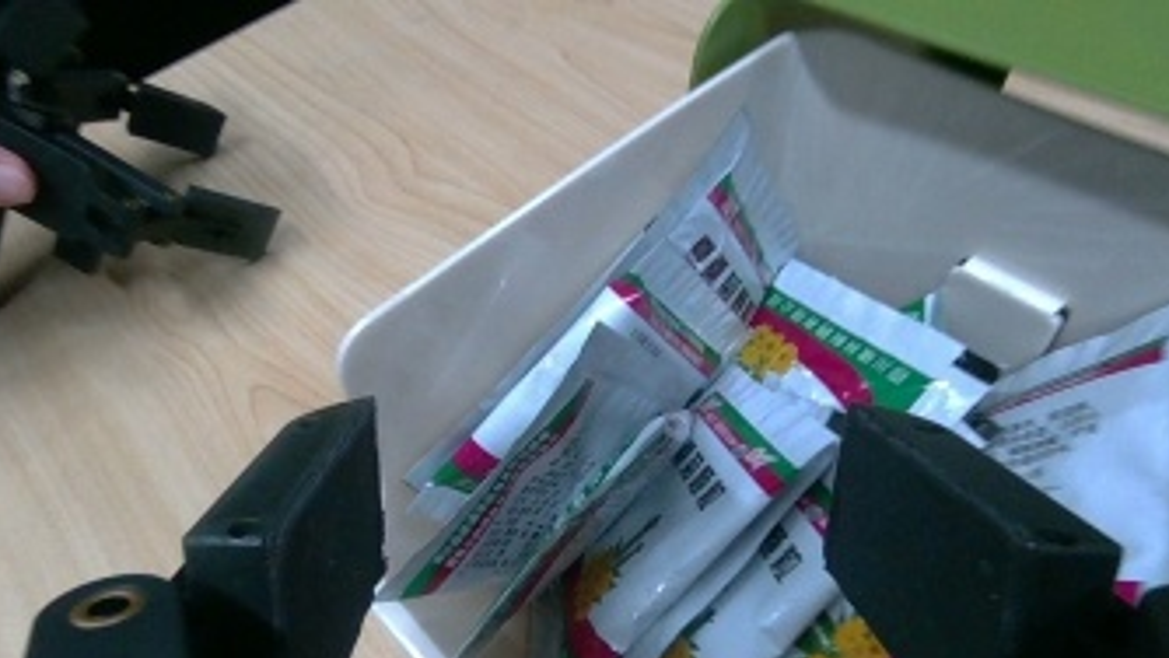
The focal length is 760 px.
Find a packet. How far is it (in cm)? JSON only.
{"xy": [617, 393], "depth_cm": 16.8}
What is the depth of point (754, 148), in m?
0.175
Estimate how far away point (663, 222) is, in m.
0.165
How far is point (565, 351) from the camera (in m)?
0.163
